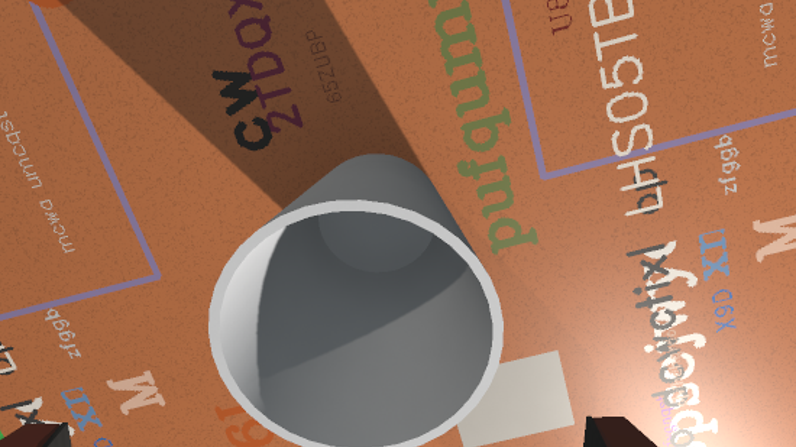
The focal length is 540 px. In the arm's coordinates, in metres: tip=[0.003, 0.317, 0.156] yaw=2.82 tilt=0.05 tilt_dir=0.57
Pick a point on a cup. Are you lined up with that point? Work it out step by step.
Cup: at (358, 316)
Where the gripper would land: (382, 179)
Offset right in the picture: about -0.008 m
Offset up in the picture: about -0.048 m
Picture right, in the arm's axes = (cos(yaw), sin(yaw)) = (cos(2.82), sin(2.82)) = (-0.949, 0.316)
Picture up, in the arm's axes = (-sin(yaw), cos(yaw)) = (-0.316, -0.949)
Move = offset right * picture right + offset up * picture up = -0.008 * (-0.949, 0.316) + (-0.048) * (-0.316, -0.949) = (0.023, 0.043) m
Goal = tip + move = (0.003, 0.317) + (0.023, 0.043) = (0.026, 0.360) m
Distance to move = sqrt(0.023^2 + 0.043^2) = 0.049 m
Lined up (within 0.02 m)? 0.049 >= 0.02, so no
